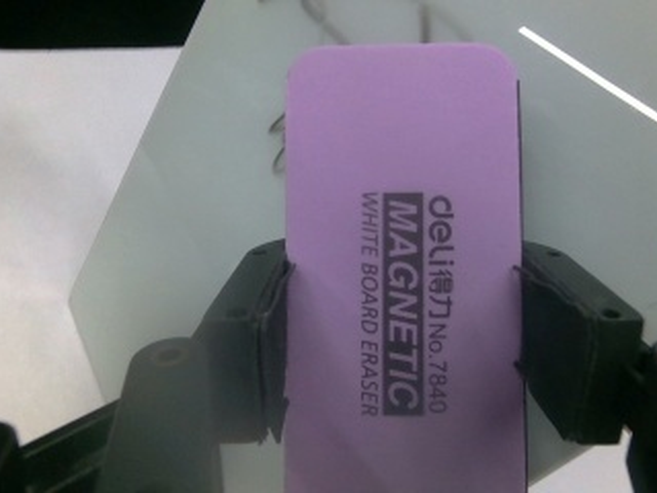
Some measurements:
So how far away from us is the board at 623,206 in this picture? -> 9.9 centimeters
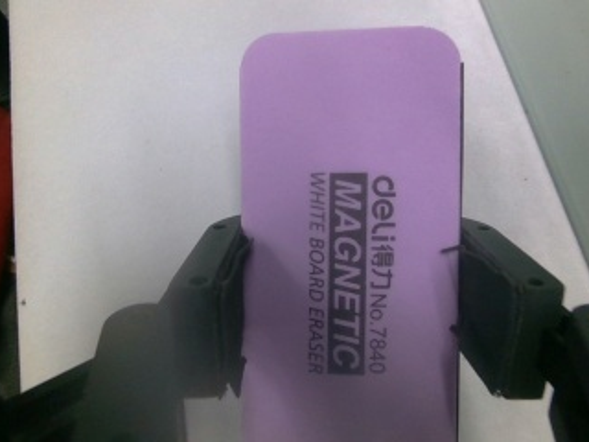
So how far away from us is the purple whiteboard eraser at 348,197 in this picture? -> 8.3 centimeters
